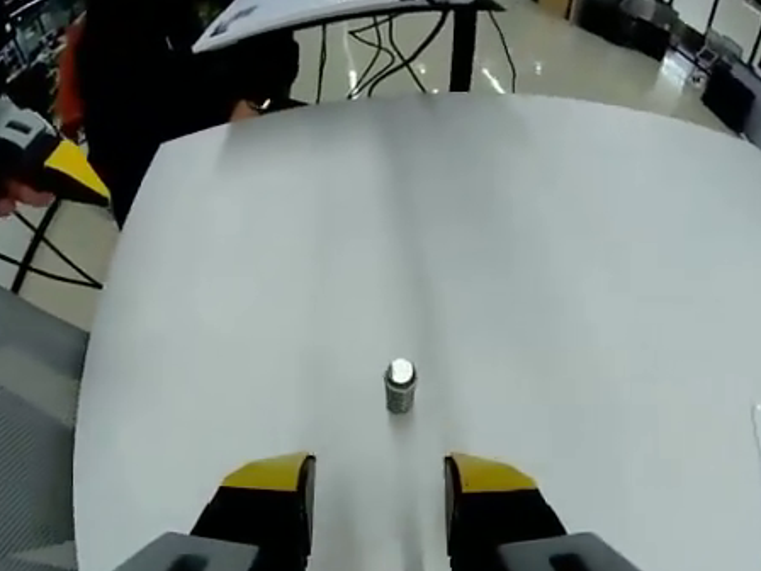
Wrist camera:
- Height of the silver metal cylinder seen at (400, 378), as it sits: 59 mm
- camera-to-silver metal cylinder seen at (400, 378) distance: 158 mm
